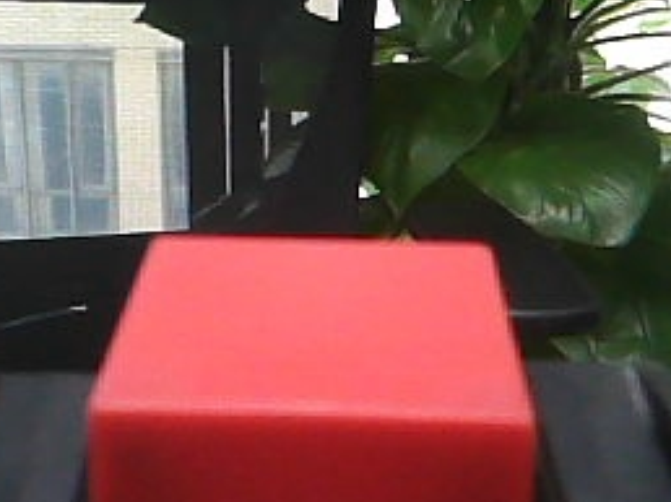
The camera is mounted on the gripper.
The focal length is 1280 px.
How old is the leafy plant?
Can't tell from the photo
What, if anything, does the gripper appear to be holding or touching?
Possibly a red block
What's the depth to pixel (x=175, y=282)? A rough figure will do.
About 99 mm
Could you work out the distance between pixel (x=667, y=310) and the magnetic block located at (x=310, y=435)? A rough figure will do.
About 1098 mm
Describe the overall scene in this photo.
A smooth red block with a flat top fills the lower middle of the view, with dark surfaces around it. Behind it are large glossy green leaves on the right and dark vertical shapes near the middle. On the upper left, a pale building with windows is visible.
Give me the depth of the magnetic block located at (x=310, y=435). A rough figure will do.
About 86 mm
